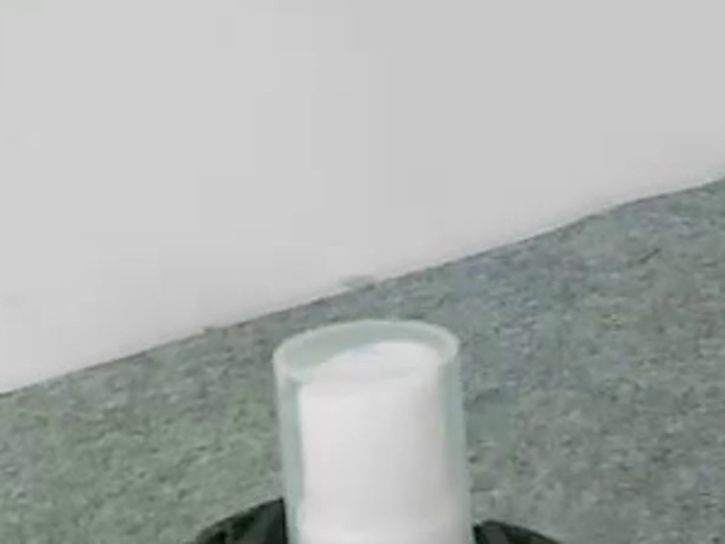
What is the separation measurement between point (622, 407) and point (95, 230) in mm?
206

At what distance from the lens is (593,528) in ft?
0.970

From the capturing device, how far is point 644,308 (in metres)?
0.361

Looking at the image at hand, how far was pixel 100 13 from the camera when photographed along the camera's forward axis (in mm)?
379

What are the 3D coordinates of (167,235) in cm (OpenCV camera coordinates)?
(-7.3, -1.3, 41.7)

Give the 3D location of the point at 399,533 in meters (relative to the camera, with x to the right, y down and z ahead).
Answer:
(0.004, 0.026, 0.110)

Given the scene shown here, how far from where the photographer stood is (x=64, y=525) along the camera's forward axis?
366 millimetres

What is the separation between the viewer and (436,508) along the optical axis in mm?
111

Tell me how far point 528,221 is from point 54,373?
0.645 feet

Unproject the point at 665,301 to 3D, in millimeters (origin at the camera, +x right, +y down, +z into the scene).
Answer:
(101, 10, 359)

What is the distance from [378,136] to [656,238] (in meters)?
0.108

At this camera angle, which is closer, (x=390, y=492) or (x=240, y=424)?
(x=390, y=492)

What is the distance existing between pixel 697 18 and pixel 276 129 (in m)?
0.159

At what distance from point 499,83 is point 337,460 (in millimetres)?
311

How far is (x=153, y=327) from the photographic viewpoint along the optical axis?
1.424 feet

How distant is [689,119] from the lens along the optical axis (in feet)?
1.358

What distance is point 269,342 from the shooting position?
1.349 feet

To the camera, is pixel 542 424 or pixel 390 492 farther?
pixel 542 424

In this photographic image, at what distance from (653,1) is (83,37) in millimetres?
201

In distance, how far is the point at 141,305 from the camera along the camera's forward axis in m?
0.429
